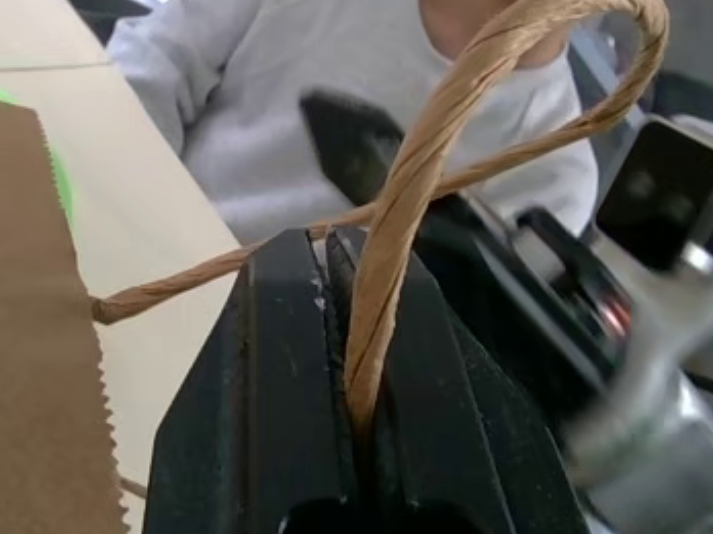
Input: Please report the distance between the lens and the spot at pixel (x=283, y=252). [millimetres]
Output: Approx. 82mm
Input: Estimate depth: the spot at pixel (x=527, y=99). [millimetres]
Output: Approx. 772mm
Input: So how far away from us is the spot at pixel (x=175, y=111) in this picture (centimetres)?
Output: Approx. 83cm
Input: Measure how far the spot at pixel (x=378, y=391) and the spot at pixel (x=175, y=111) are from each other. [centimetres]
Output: Approx. 81cm
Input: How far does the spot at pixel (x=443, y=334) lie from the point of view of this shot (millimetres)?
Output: Approx. 72mm
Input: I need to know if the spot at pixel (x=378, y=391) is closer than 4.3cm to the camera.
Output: Nope
